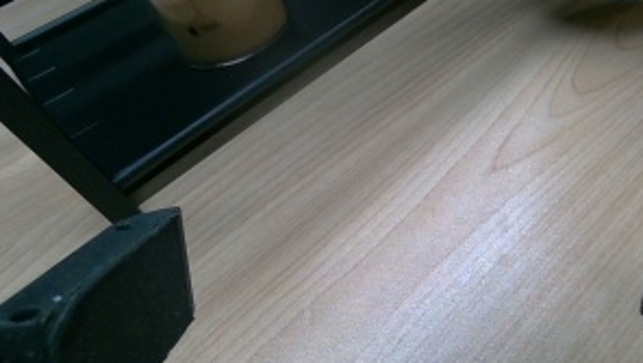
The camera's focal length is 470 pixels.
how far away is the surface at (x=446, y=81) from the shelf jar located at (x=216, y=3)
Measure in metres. 0.088 metres.
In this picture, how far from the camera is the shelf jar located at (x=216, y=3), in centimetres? 17.7 centimetres.
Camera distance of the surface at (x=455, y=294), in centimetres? 10.6 centimetres.
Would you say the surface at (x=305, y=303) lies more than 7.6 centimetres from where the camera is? Yes.
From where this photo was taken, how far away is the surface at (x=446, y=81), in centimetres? 16.2 centimetres.
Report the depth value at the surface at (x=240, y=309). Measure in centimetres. 12.3 centimetres.
